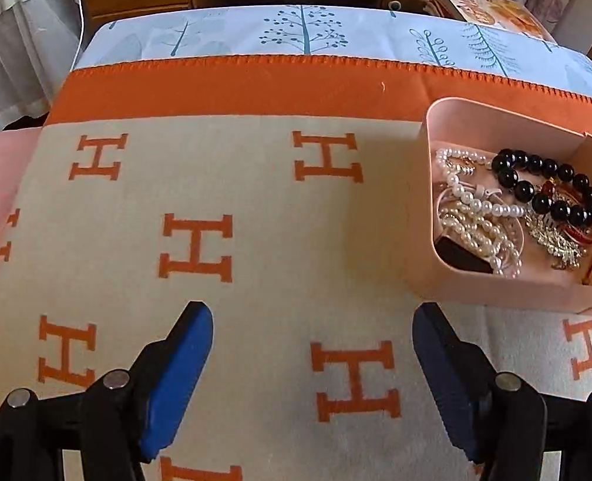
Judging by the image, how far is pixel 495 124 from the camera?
0.225 meters

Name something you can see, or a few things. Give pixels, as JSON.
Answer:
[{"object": "black bead bracelet", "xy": [548, 186]}, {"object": "pink tray", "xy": [419, 195]}]

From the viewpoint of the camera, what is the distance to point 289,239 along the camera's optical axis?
221 mm

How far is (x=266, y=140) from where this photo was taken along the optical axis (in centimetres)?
25.3

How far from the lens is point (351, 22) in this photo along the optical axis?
0.327 metres

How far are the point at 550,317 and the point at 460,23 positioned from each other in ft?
1.141

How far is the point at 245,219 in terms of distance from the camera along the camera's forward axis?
226 millimetres

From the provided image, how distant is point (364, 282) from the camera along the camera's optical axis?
8.26 inches

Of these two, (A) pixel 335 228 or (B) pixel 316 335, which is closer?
(B) pixel 316 335

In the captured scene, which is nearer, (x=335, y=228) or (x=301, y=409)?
(x=301, y=409)

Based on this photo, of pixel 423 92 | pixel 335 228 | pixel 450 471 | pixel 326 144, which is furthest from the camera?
pixel 423 92

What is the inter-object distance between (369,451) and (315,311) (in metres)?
0.086

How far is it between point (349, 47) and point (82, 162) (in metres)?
0.258

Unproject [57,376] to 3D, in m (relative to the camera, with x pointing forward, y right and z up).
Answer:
(0.178, -0.148, -0.087)

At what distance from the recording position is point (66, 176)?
0.778 ft

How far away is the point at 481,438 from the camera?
63mm

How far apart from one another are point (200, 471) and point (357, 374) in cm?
10.3

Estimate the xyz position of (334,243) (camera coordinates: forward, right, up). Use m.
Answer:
(0.220, 0.023, -0.002)
